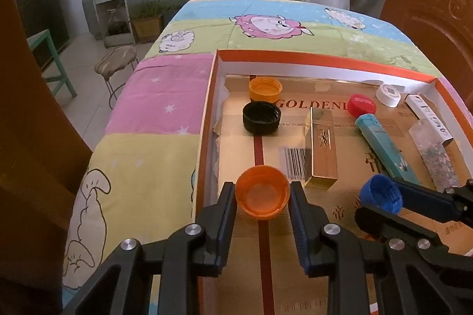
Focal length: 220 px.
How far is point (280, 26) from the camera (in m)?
0.33
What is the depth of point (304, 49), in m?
0.28
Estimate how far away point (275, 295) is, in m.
0.10
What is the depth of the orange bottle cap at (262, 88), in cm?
20.6
